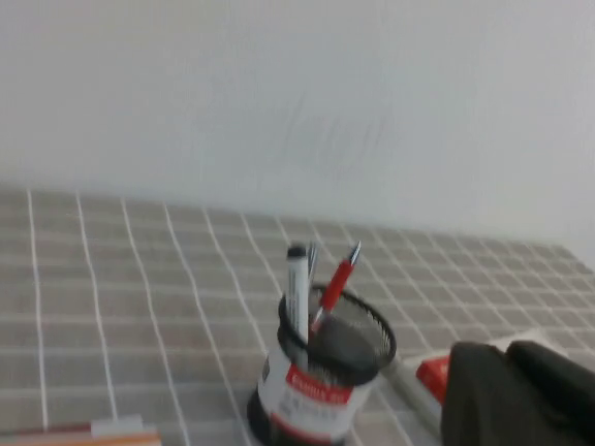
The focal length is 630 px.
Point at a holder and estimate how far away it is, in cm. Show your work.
Pixel: (321, 387)
Edges: (269, 352), (365, 399)
Size in the image = √((365 − 269)² + (399 − 352)²) = 107 px
Physical size ≈ 7.7 cm
Depth = focal length × physical size / size in the image = 630 × 7.7 / 107 = 45.3 cm
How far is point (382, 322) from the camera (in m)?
0.485
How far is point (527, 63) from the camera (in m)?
0.816
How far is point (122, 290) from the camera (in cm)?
60.5
